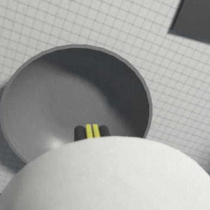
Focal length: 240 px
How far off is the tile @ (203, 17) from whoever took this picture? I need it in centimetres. approx. 23.5 cm
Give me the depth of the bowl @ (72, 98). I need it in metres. approx. 0.253 m
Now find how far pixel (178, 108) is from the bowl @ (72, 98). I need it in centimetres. approx. 12.2 cm
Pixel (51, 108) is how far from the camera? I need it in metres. approx. 0.254 m
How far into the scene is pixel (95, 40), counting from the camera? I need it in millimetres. approx. 234 mm
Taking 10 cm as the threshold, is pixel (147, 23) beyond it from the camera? yes
